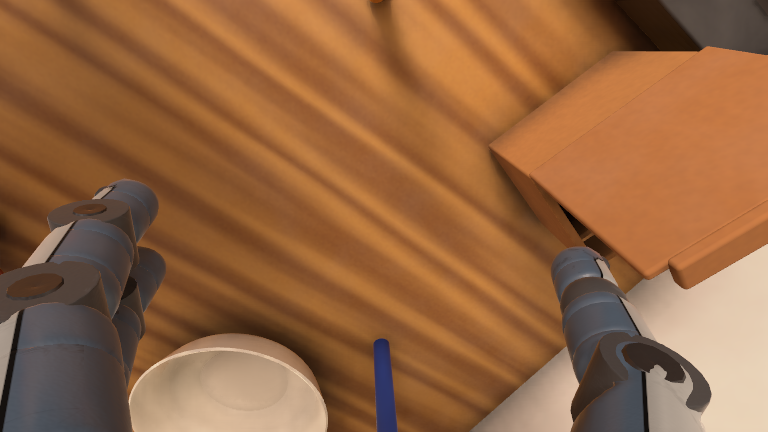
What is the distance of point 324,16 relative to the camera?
27.4 centimetres

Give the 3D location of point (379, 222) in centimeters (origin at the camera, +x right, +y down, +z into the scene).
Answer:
(-0.4, 0.6, 34.5)

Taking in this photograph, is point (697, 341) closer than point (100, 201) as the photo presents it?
No

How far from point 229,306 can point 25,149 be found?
0.212 m

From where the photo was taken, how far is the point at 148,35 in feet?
0.894

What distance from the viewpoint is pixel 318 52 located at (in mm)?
283

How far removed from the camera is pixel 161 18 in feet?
0.881

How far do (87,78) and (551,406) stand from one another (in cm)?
52.6

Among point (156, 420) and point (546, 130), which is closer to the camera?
point (546, 130)

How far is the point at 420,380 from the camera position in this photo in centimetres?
43.2

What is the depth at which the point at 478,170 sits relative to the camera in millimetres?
330

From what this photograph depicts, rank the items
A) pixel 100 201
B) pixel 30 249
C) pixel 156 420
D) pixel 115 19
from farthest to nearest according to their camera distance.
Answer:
pixel 156 420, pixel 30 249, pixel 115 19, pixel 100 201

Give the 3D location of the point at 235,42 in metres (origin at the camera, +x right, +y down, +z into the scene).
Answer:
(-0.112, -0.131, 0.277)

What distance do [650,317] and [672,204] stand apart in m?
0.260

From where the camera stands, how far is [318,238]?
34.9cm

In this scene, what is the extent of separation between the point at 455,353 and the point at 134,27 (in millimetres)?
422

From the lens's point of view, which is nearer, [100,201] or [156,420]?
[100,201]

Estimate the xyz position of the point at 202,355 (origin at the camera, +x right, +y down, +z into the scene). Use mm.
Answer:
(-189, 145, 383)

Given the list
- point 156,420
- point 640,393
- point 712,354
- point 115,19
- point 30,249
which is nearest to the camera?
point 640,393

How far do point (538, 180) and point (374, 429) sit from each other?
0.388 meters

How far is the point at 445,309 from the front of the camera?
392 mm

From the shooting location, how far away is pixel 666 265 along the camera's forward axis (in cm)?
15.3

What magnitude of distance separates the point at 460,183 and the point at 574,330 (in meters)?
0.247
